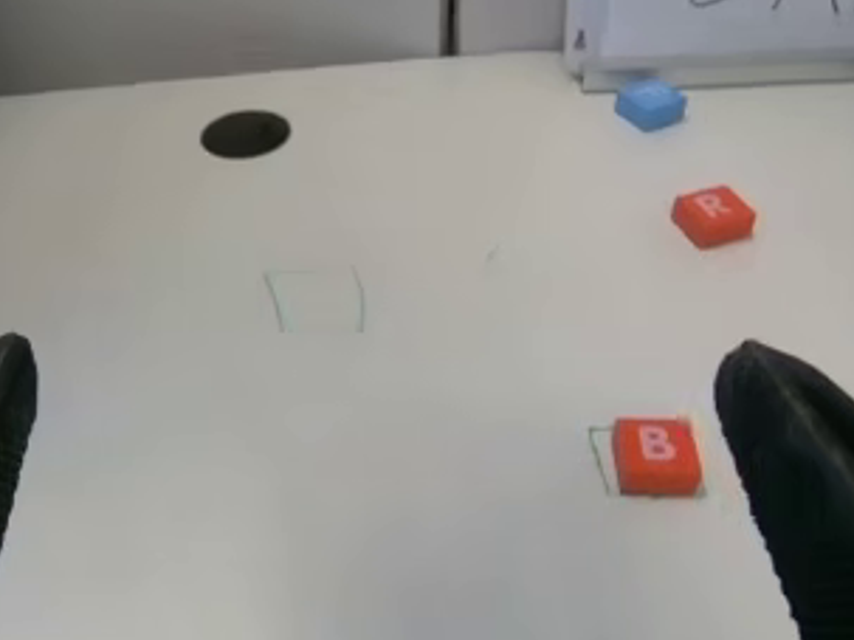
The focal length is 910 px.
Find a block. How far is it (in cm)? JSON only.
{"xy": [649, 441], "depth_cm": 37.7}
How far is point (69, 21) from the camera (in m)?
0.656
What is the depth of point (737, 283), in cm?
46.0
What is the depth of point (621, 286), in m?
0.466
